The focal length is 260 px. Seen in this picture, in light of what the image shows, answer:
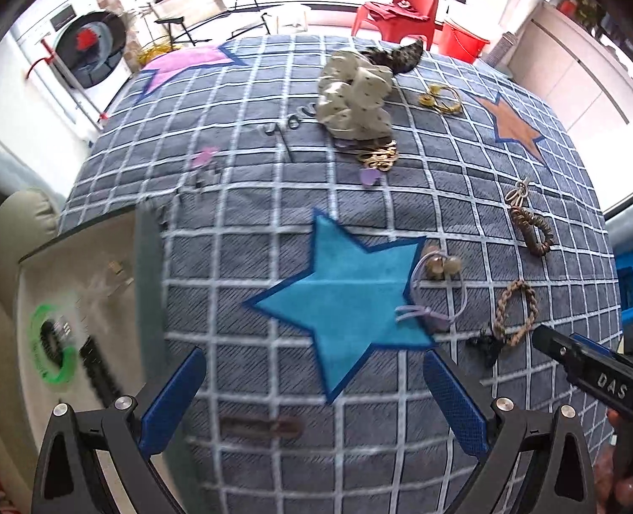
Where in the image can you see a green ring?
(52, 342)

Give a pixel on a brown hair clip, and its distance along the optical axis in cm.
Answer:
[262, 426], 14.6 cm

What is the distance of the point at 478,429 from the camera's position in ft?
0.179

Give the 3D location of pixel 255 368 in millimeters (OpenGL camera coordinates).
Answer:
(-41, -73, -159)

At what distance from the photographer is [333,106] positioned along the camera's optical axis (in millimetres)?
203

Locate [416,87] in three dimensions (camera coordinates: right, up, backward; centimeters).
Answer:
(12.4, 21.5, -26.0)

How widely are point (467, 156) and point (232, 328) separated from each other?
0.269 metres

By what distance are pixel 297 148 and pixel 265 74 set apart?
0.143m

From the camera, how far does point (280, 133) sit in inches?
8.70

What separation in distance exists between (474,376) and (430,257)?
0.100 m

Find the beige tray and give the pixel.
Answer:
(148,279)

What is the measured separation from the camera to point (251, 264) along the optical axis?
0.596 ft

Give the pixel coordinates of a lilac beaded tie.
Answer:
(437,279)

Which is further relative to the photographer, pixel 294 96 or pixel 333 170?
pixel 294 96

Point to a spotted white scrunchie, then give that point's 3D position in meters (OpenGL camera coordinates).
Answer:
[355, 97], at (0.031, 0.130, -0.182)

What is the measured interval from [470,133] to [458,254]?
16.1 cm

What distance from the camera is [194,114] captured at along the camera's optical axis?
0.233 metres

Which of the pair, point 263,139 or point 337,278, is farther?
point 263,139

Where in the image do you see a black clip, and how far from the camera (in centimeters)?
(99, 373), 13.8 centimeters

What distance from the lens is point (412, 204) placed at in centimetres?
19.8

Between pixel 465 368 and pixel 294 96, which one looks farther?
pixel 294 96

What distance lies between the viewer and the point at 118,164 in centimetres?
21.2

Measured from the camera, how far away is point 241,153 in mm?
213
